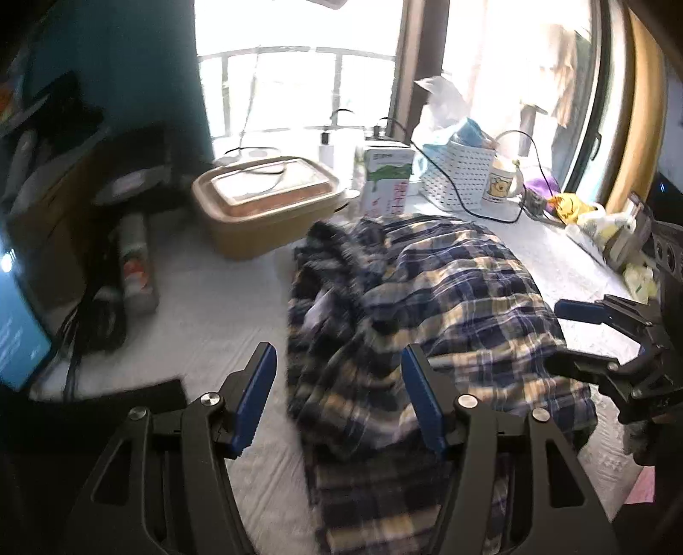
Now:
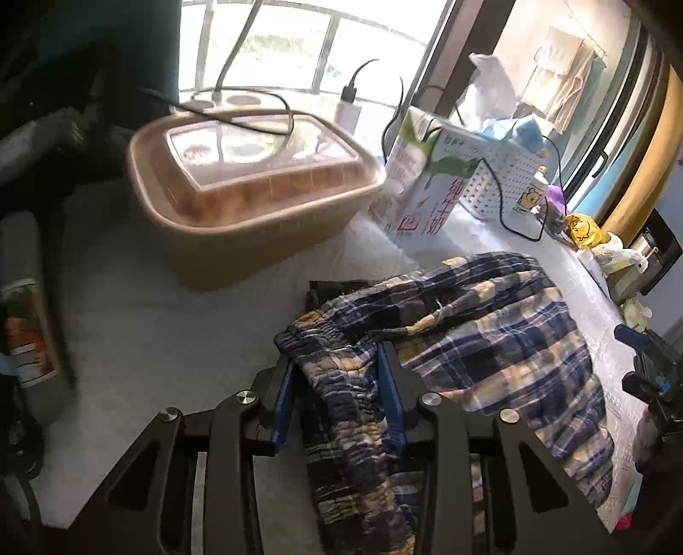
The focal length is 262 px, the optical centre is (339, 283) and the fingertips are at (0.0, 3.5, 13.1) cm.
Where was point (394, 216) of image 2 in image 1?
[359, 213]
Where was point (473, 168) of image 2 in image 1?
[409, 171]
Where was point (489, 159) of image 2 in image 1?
[440, 162]
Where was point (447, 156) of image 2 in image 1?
[382, 166]
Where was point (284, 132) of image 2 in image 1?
[280, 172]
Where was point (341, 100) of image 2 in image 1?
[321, 143]
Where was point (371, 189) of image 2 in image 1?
[332, 195]
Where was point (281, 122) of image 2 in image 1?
[278, 166]
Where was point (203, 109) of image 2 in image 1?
[231, 164]
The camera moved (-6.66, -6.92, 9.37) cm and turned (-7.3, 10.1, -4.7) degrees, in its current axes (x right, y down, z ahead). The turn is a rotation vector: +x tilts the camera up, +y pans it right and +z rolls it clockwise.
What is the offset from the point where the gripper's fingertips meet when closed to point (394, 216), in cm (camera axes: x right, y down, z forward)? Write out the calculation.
Same point in image 1: (359, 213)
Lens distortion: small
Without the rotation = (359, 213) rotated by (7.3, -10.1, 4.7) degrees = (320, 176)
Parallax in x = 320 - 394 = -74 px
Pixels from centre = 320 - 339 = -19 px
Depth = (focal length × move right - pixels from centre × move ahead) / parallax = (262 × (-6.66) - (-19) × 9.37) / (-74) = (-1744.92 - (-178.03)) / (-74) = -1566.89 / (-74) = 21.2 cm
Right of the camera ≈ 4.6 cm
Down from the camera ≈ -5.6 cm
Offset = (right, down, depth) - fingertips = (4.6, -5.6, 21.2) - (0.0, 3.5, 13.1) = (4.6, -9.1, 8.1) cm
Would the fingertips close on that exact spot? no
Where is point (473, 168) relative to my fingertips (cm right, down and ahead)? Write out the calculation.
Same point in image 1: (409, 171)
Lens distortion: too large to triangulate
Depth by eye ≈ 18.7 cm
Right of the camera ≈ 11.4 cm
Down from the camera ≈ -9.8 cm
Offset = (right, down, depth) - fingertips = (11.4, -9.8, 18.7) - (0.0, 3.5, 13.1) = (11.4, -13.3, 5.6) cm
Would the fingertips close on that exact spot? no
